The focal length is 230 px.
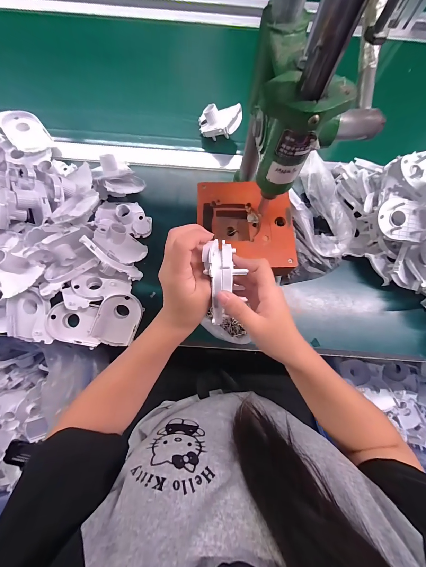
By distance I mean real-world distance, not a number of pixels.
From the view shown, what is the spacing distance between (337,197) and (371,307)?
209mm

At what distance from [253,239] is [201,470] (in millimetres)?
299

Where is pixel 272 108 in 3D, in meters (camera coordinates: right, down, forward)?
(0.047, -0.140, 0.185)

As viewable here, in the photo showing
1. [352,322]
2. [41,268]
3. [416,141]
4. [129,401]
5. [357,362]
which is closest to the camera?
[129,401]

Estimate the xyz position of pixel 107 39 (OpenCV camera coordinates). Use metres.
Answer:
(-0.373, -0.868, 0.826)

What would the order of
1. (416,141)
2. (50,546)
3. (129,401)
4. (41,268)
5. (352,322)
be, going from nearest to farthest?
(50,546) < (129,401) < (41,268) < (352,322) < (416,141)

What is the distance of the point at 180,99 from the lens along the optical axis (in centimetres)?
100.3

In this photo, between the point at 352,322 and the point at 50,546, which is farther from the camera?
the point at 352,322

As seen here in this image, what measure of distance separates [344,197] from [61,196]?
48.3 cm

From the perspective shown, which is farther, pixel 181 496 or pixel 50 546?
pixel 181 496

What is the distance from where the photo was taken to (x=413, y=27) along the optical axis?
0.581 m

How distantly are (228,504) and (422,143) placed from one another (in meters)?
1.031

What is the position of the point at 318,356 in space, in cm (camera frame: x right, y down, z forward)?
(12.9, 9.0, 28.4)

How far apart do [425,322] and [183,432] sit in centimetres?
48.4

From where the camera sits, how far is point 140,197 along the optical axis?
45.9 centimetres

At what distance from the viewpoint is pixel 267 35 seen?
21.7 centimetres

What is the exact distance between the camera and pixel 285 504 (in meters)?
0.190

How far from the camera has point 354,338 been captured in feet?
1.289

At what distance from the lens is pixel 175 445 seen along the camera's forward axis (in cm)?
25.4

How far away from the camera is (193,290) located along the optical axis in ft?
0.782

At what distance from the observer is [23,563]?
0.160m

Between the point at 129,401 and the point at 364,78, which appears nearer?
the point at 364,78

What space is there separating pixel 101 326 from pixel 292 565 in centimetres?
33.6
